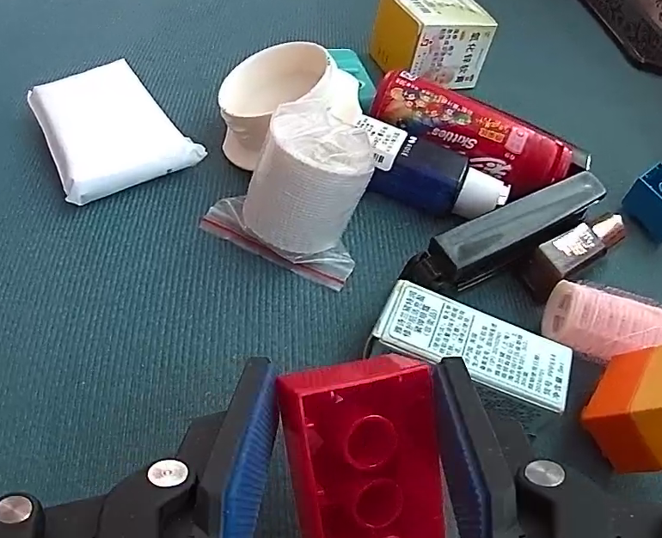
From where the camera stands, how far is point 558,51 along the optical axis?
346 mm

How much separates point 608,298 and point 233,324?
133 millimetres

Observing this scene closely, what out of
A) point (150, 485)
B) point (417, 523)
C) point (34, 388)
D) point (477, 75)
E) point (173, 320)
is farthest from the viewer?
point (477, 75)

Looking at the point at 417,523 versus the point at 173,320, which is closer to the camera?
the point at 417,523

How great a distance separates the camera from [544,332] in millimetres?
188

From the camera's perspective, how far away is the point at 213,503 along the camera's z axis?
2.98 inches

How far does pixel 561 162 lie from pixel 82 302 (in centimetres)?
19.8

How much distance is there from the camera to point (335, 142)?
0.176 metres

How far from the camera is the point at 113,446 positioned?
0.471 feet

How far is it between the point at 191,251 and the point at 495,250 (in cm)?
11.0

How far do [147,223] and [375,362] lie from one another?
116mm

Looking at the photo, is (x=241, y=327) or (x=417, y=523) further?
(x=241, y=327)

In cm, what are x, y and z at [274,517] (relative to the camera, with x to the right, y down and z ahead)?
(-1.6, 7.1, 13.8)

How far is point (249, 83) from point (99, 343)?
0.125 m

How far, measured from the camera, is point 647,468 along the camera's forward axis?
0.481 ft

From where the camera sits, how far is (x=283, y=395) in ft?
0.377

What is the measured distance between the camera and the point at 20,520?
6.6 centimetres

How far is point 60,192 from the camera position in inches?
7.75

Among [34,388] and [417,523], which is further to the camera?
[34,388]

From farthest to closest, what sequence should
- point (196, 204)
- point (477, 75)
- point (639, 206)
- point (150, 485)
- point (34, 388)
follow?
point (477, 75) → point (639, 206) → point (196, 204) → point (34, 388) → point (150, 485)

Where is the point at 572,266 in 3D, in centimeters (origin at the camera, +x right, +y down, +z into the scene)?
(9.4, 0.0, 19.1)

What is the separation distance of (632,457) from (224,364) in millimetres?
140

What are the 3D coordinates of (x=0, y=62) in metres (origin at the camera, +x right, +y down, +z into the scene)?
(-0.192, -0.115, 0.244)
